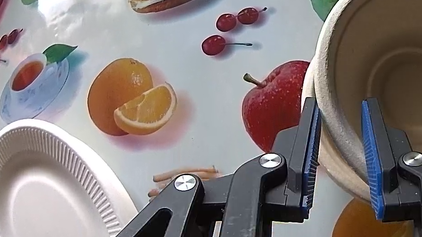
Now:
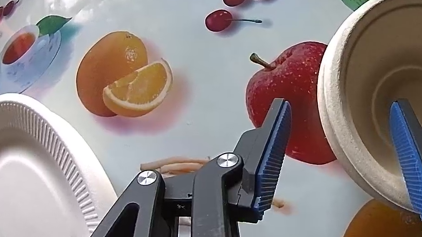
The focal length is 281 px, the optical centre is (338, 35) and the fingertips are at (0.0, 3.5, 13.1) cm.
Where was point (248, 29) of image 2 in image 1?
[241, 52]
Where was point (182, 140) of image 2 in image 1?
[188, 153]
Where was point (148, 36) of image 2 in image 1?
[150, 61]
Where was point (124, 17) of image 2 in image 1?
[127, 45]
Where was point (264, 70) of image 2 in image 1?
[256, 88]
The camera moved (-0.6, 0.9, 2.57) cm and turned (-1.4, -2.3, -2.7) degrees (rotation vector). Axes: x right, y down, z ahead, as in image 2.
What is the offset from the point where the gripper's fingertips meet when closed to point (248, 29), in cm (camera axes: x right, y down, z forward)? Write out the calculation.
Same point in image 1: (241, 52)
Lens distortion: small
Without the rotation = (241, 52) rotated by (1.4, 2.3, 2.7) degrees = (253, 41)
Disparity in y = 41 - 29 = 12 px
Pixels from centre = 41 - 35 = 6 px
Depth = (focal length × move down - pixels from centre × move ahead) / disparity = (281 × 0.9 - 6 × 2.57) / 12 = (252.9 - 15.42) / 12 = 237.48 / 12 = 19.8 cm
Right of the camera ≈ -6.6 cm
Down from the camera ≈ -0.4 cm
From the fingertips = (right, down, depth) - fingertips = (-6.6, -0.4, 19.8) - (0.0, 3.5, 13.1) = (-6.6, -3.9, 6.7) cm
Between the fingers? no
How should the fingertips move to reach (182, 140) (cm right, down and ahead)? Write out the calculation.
Same point in image 1: (188, 153)
Lens distortion: too large to triangulate
Depth by eye ≈ 14.1 cm
Right of the camera ≈ -9.3 cm
Down from the camera ≈ 6.3 cm
From the fingertips = (right, down, depth) - fingertips = (-9.3, 6.3, 14.1) - (0.0, 3.5, 13.1) = (-9.3, 2.8, 1.0) cm
Between the fingers? no
